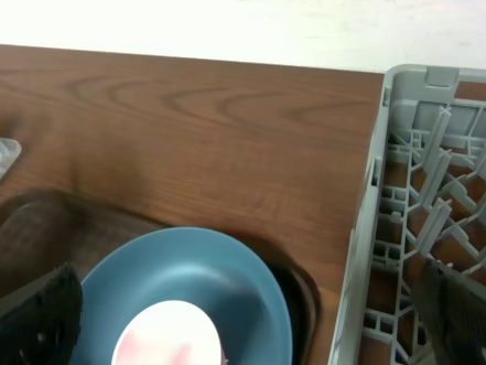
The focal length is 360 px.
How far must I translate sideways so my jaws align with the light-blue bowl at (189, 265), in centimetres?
left by 5.5

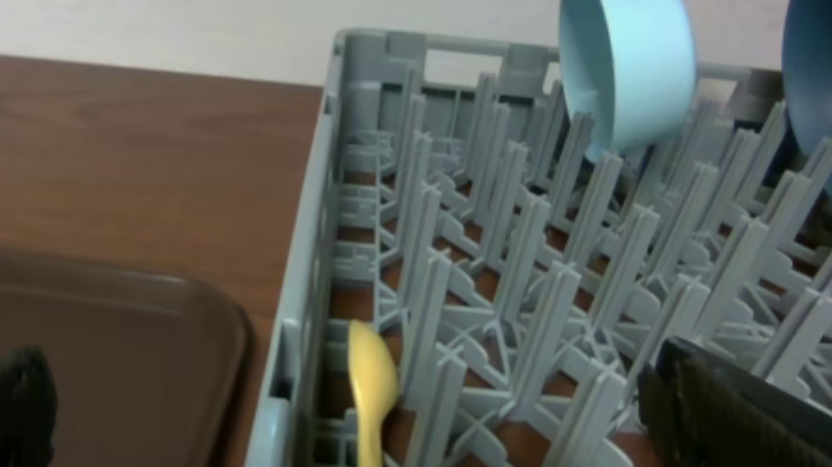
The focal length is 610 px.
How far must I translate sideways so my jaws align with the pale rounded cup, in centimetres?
right by 14.7

